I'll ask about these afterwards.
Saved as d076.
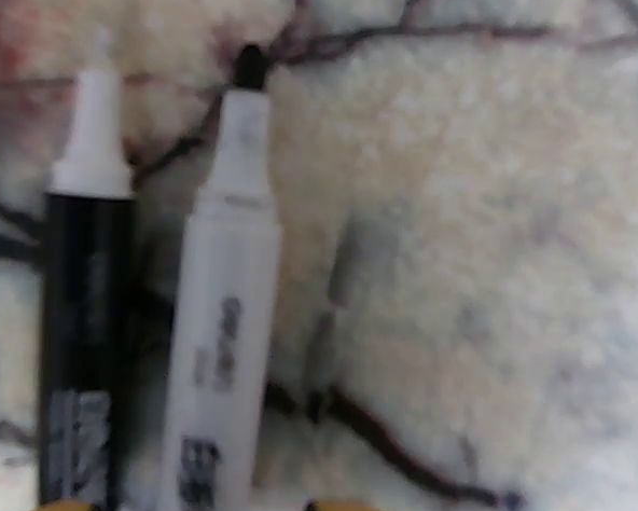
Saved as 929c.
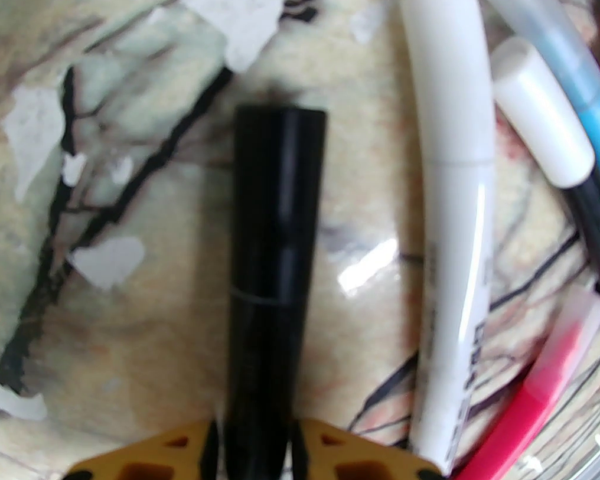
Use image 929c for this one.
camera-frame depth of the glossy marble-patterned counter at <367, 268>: 8.1 cm
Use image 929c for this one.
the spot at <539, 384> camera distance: 9.7 cm
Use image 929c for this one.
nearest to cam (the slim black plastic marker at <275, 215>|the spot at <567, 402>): the slim black plastic marker at <275, 215>
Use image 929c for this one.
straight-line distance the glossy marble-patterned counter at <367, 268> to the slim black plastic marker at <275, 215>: 3.1 cm
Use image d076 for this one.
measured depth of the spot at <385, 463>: 11.7 cm
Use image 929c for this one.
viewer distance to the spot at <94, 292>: 7.2 cm
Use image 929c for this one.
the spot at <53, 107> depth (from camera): 5.9 cm
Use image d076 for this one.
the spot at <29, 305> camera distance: 12.1 cm
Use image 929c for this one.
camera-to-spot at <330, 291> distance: 8.1 cm
